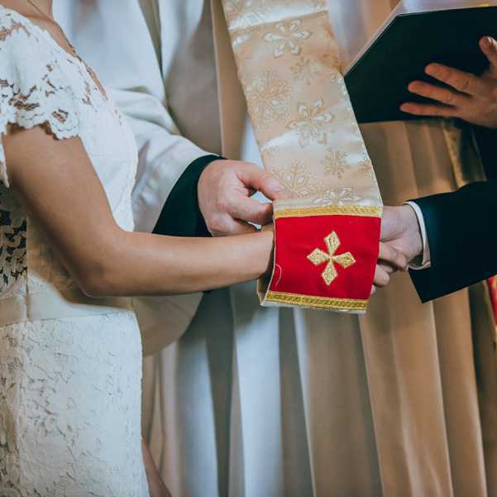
As the crow flies, the spot at (x=194, y=385) to the gold fringe trim at (x=332, y=212) is 44.0cm.
From where the picture was taken, the white shirt cuff is about 91.4cm away.
The z-distance from the camera to the gold fringe trim at (x=332, y=212) is 80.7cm.
As for the spot at (x=194, y=385) and the spot at (x=318, y=140), the farther away is the spot at (x=194, y=385).
The spot at (x=126, y=82) is at a depth of 100.8cm.
In this image, the depth of the spot at (x=351, y=162) is roughly 87.2cm.
distance from the spot at (x=351, y=162) to the white shirt cuff at (x=424, y=240) is roughly 14.4cm
